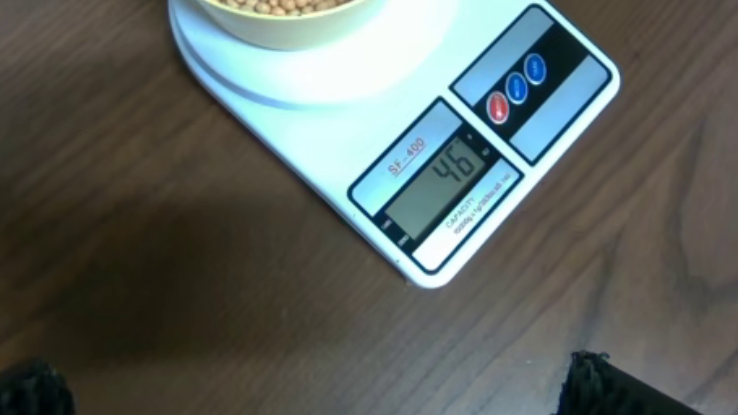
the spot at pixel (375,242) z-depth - 24 cm
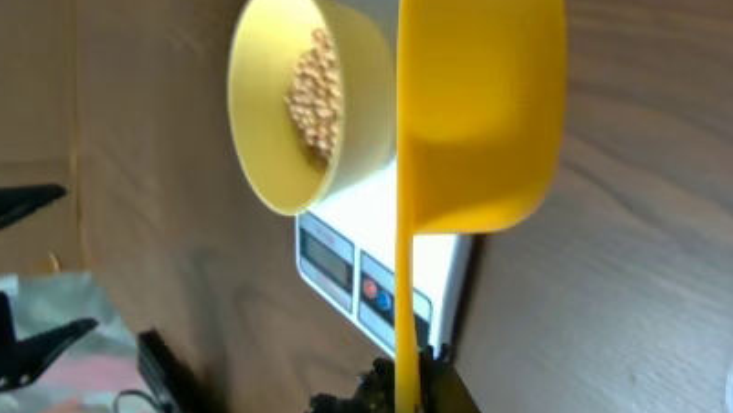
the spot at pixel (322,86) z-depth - 33 cm
